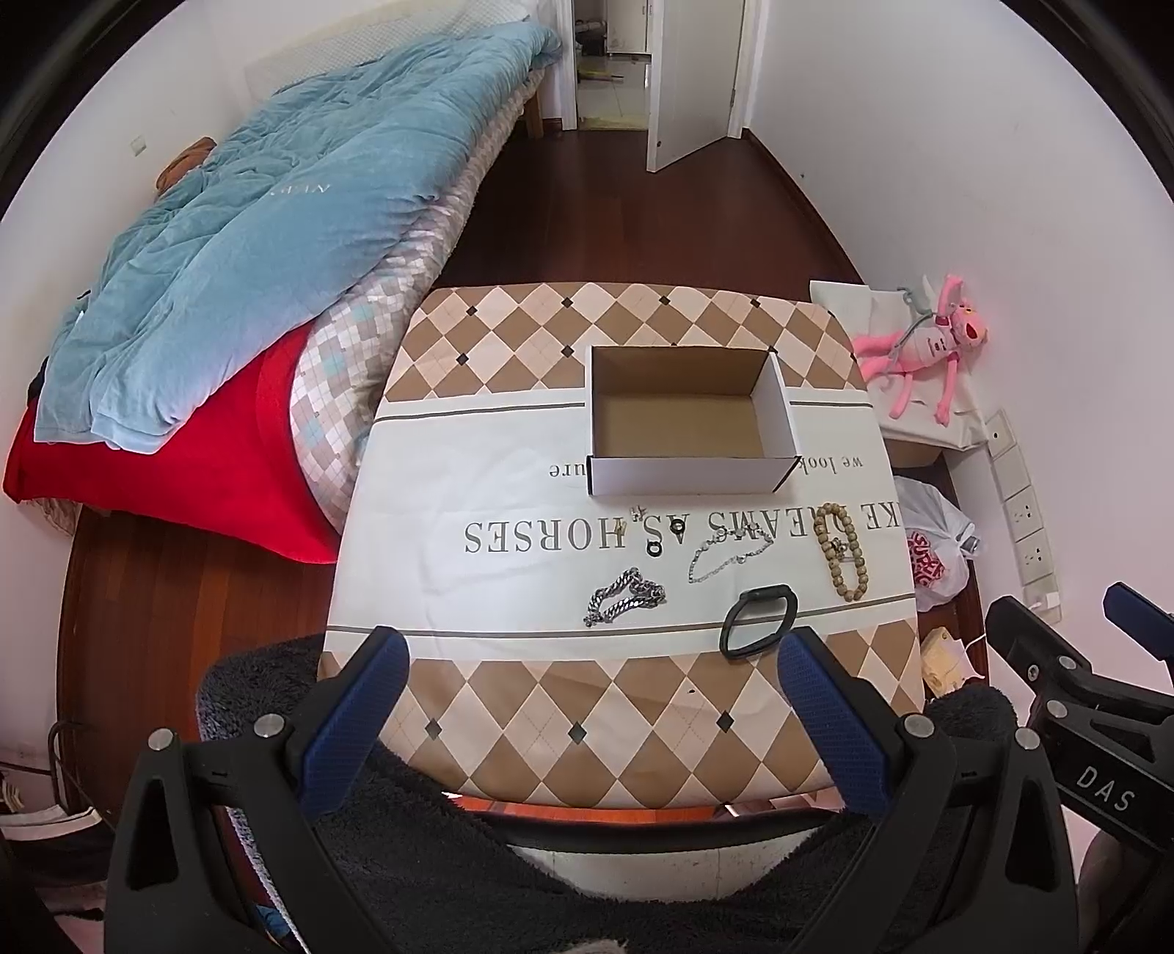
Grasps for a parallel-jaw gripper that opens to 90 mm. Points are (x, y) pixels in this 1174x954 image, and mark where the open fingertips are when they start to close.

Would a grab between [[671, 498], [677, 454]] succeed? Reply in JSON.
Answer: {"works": true}

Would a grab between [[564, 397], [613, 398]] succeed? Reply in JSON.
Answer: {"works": true}

